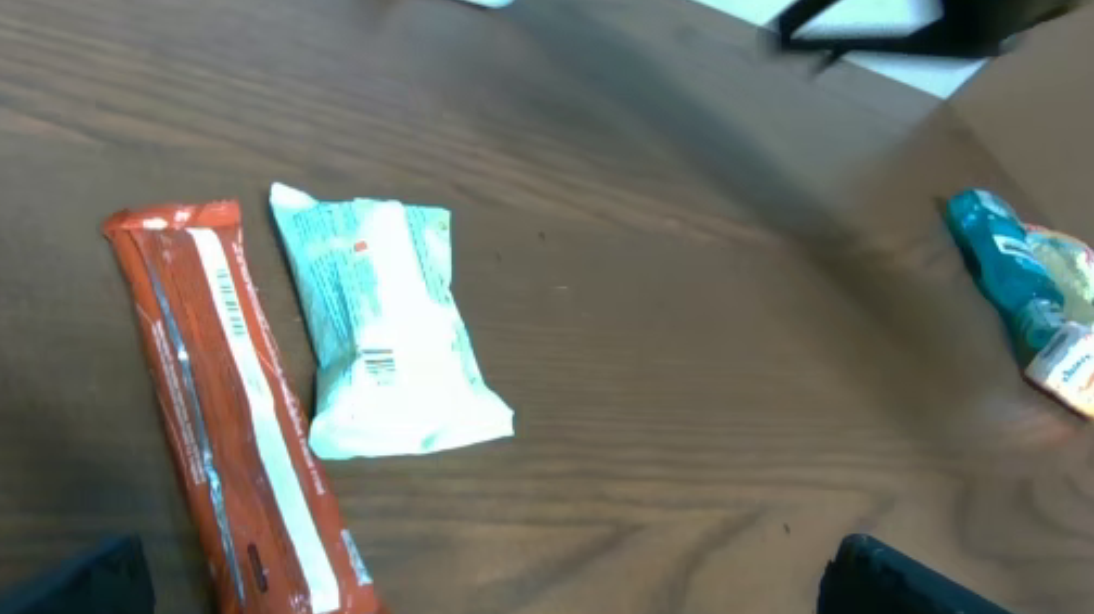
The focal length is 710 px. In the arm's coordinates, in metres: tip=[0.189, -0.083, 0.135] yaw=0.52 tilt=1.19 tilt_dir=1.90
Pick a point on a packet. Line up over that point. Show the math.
Packet: pixel (300, 608)
Going straight down, the gripper lands: below the picture
Offset right in the picture ≈ 0.006 m
Offset up in the picture ≈ 0.033 m
Picture right, in the arm's axes = (cos(yaw), sin(yaw)) = (cos(0.52), sin(0.52)) = (0.868, 0.497)
Picture up, in the arm's axes = (-sin(yaw), cos(yaw)) = (-0.497, 0.868)
Move = offset right * picture right + offset up * picture up = 0.006 * (0.868, 0.497) + 0.033 * (-0.497, 0.868) = (-0.011, 0.032) m
New position = tip + move = (0.189, -0.083) + (-0.011, 0.032) = (0.178, -0.051) m
Distance to move = sqrt((-0.011)^2 + 0.032^2) = 0.034 m
Lined up before moving (within 0.02 m)? 0.034 >= 0.02, so no
